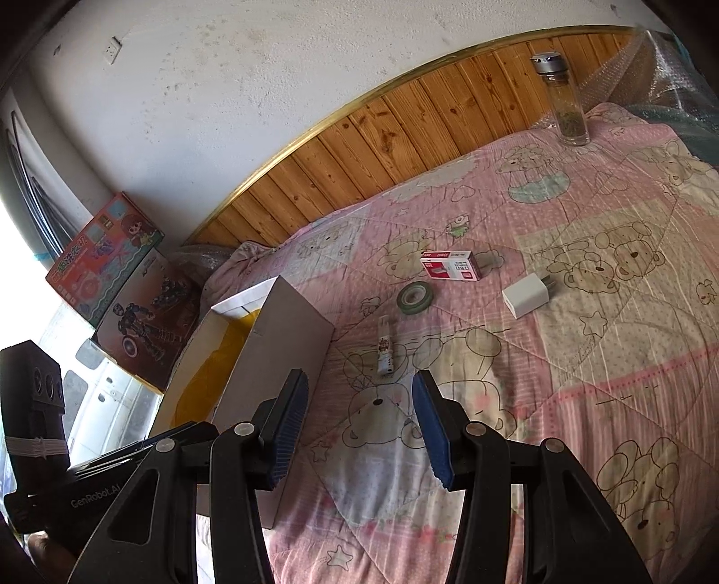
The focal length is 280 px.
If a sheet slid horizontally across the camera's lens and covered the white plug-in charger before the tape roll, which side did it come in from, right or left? right
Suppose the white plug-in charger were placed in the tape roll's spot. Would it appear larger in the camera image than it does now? no
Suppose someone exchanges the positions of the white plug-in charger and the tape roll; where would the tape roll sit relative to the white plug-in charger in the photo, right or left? right
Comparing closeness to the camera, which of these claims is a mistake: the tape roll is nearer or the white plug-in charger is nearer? the tape roll is nearer
